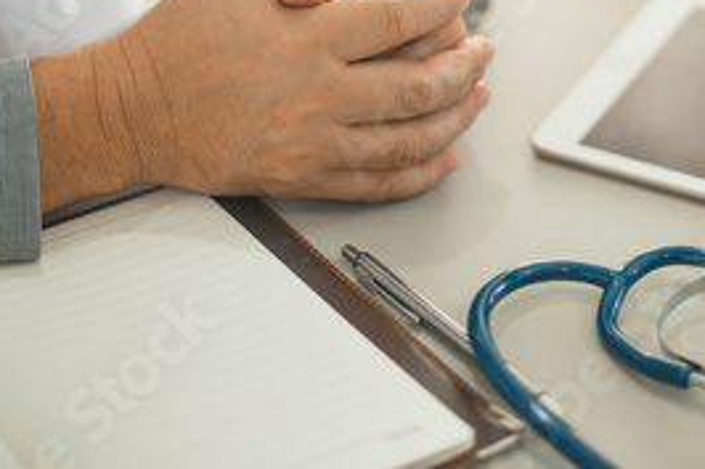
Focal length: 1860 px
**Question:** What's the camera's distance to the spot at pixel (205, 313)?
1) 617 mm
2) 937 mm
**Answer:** 1

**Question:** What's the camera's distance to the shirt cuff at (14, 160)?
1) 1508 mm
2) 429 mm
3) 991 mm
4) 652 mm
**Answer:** 4

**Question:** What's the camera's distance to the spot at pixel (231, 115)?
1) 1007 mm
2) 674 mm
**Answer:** 2

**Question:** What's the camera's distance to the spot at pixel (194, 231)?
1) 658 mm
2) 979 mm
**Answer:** 1

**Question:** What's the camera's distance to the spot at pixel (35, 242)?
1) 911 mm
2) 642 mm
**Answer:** 2

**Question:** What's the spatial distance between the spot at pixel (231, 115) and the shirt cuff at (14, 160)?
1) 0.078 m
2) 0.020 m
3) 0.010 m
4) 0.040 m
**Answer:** 1

